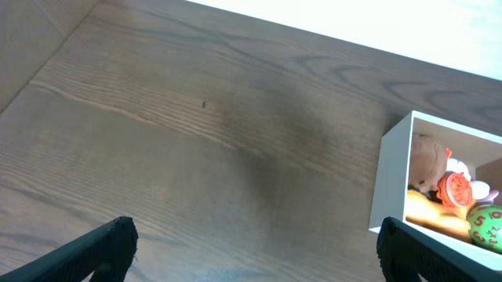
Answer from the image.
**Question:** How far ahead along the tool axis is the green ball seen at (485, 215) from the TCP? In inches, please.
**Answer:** about 8.2 inches

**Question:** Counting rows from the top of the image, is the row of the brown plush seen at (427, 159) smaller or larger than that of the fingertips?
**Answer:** smaller

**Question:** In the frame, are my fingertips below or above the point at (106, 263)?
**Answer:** above

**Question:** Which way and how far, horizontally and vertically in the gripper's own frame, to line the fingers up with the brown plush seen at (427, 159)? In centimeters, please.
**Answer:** 27.1 centimeters to the right, 12.5 centimeters down

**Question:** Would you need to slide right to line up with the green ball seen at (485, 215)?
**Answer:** yes

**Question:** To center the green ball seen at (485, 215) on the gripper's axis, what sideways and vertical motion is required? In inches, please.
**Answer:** 13.2 inches to the right, 7.2 inches down

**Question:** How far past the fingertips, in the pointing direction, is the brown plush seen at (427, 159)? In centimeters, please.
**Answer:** about 26.9 centimeters

